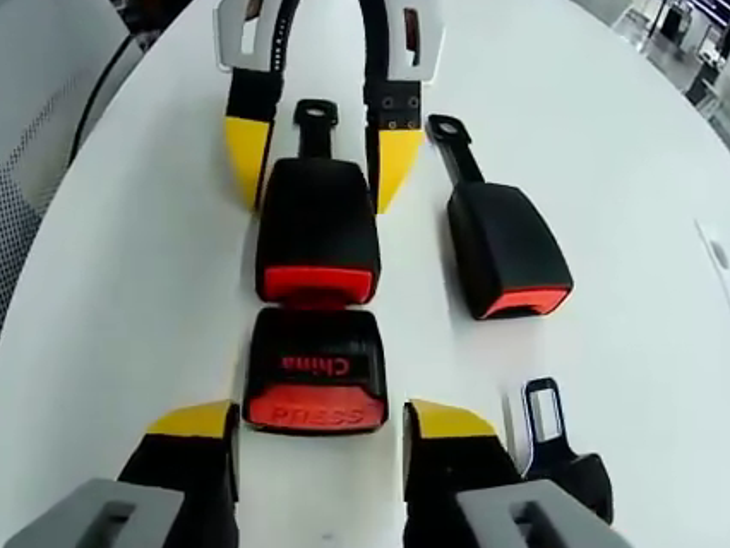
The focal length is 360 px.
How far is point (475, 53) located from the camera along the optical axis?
1.163 feet

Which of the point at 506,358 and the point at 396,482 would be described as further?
the point at 506,358

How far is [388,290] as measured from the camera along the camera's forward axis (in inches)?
6.93

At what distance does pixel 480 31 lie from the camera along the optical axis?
0.406 m

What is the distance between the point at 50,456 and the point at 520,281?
22.3 centimetres

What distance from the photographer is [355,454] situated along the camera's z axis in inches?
5.26

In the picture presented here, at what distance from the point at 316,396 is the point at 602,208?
27.2 centimetres

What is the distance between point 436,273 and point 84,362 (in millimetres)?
177

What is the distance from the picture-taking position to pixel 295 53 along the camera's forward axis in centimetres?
29.0

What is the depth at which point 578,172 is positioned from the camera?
27.1cm

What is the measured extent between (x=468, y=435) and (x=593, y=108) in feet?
1.448

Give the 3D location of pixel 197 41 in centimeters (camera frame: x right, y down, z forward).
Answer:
(-16.2, -23.8, 28.7)

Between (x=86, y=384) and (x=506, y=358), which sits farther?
(x=506, y=358)

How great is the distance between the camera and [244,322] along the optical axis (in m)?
0.153

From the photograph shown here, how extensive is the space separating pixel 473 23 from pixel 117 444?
596 millimetres

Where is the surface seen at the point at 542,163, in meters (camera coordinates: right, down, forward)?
(0.148, -0.086, 0.263)

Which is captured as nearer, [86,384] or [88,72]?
[86,384]

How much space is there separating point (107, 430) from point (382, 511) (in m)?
0.117

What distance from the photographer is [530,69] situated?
36.4 centimetres

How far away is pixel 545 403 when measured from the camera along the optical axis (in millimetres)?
159

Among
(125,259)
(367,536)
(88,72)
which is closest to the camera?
(367,536)

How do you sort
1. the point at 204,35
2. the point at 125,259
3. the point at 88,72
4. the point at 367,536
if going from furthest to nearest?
the point at 204,35, the point at 88,72, the point at 125,259, the point at 367,536

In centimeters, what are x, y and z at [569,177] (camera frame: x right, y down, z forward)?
(17.4, -7.6, 26.3)
